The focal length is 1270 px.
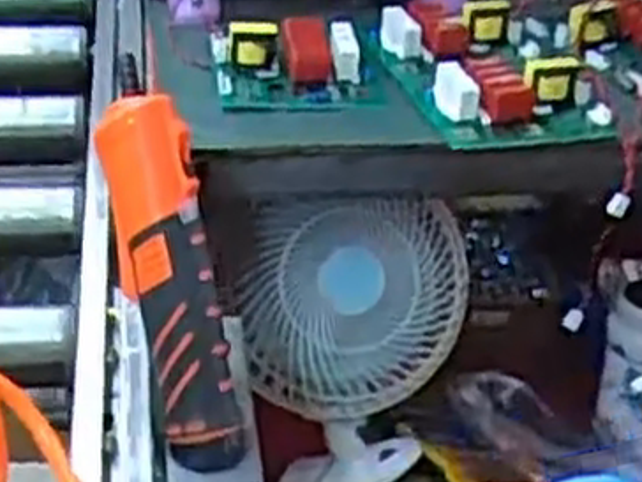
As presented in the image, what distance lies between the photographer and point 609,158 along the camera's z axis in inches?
34.86

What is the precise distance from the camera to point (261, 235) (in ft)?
3.136

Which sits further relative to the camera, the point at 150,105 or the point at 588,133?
the point at 588,133

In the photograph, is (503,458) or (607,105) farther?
(503,458)

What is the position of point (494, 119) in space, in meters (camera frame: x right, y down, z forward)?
(0.116, -0.082, 0.867)

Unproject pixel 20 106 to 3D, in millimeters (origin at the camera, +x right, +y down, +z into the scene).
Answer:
(-226, -101, 938)

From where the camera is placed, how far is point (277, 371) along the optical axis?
39.57 inches

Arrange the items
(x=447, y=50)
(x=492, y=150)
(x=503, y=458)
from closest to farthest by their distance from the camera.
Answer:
(x=492, y=150)
(x=447, y=50)
(x=503, y=458)

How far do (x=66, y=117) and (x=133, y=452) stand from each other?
1.325 ft

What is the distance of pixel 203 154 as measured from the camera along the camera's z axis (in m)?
0.832

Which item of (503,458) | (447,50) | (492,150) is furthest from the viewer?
(503,458)

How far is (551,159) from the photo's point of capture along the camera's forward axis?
878 mm

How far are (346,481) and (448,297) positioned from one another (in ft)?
0.582

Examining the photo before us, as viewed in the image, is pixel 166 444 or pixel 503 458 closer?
pixel 166 444

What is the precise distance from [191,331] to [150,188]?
3.18 inches

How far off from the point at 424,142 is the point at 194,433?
29.8cm

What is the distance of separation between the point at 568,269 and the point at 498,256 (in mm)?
73

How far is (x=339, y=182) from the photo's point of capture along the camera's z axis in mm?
872

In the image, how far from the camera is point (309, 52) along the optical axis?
88.2 cm

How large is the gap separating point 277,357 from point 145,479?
39.9cm

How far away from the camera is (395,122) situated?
2.861 feet

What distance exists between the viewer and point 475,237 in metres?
1.369

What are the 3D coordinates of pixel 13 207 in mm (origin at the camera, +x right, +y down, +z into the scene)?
(-208, -22, 846)
